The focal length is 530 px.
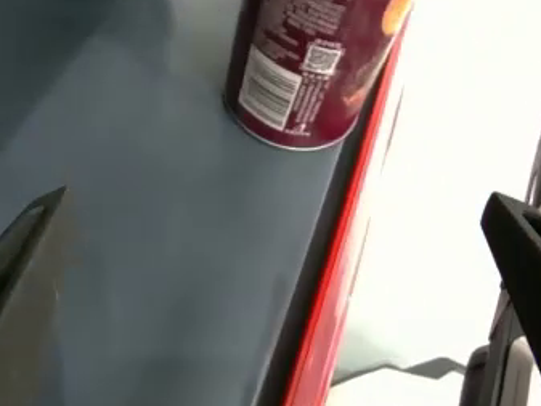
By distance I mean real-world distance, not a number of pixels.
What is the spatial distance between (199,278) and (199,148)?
0.063 m

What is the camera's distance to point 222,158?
23.5 centimetres

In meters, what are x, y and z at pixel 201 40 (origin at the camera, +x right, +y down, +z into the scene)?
(-0.036, -0.082, 0.272)

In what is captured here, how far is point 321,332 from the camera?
20.8 centimetres

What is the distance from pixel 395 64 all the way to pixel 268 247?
0.448 feet

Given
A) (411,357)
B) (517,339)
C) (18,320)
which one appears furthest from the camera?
(411,357)

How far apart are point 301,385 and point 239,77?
0.131 metres

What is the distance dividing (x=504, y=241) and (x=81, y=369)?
14.0 centimetres

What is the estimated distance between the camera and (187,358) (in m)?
0.184

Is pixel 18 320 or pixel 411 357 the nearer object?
pixel 18 320

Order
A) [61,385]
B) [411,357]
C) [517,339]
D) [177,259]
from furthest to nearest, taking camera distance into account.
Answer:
[411,357] > [517,339] > [177,259] > [61,385]

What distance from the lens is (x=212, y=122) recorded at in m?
0.245

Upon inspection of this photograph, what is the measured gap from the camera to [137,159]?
0.744 feet

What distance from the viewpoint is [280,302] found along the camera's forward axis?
0.663 ft

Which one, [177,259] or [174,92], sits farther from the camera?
[174,92]

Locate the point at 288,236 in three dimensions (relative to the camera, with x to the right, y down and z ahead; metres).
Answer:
(0.007, 0.014, 0.218)

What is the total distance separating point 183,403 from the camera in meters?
0.176

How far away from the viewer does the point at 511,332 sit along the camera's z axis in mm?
427

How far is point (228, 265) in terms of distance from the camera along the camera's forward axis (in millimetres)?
207

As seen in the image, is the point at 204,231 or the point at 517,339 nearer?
the point at 204,231

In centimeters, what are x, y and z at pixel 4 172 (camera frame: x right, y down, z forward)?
(-11.0, -1.2, 21.2)

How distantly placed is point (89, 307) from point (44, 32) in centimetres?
14.6

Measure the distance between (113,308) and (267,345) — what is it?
0.059m
